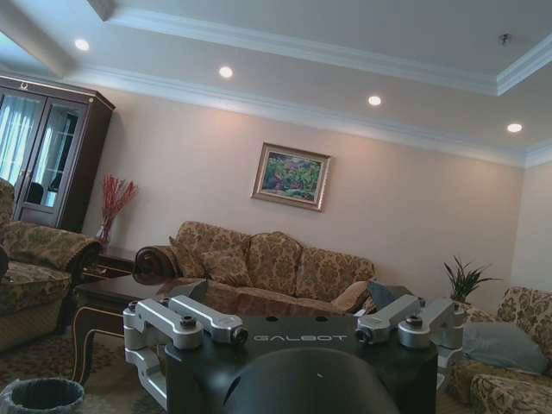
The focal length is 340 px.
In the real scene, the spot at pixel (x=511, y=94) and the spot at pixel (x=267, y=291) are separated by 2.75 metres, point to point.
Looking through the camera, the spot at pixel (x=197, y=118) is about 3.92 metres away.
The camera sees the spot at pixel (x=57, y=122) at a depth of 3.52 metres.
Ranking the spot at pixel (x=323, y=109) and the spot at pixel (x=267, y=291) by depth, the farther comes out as the spot at pixel (x=323, y=109).
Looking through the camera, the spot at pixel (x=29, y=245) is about 2.24 metres away.
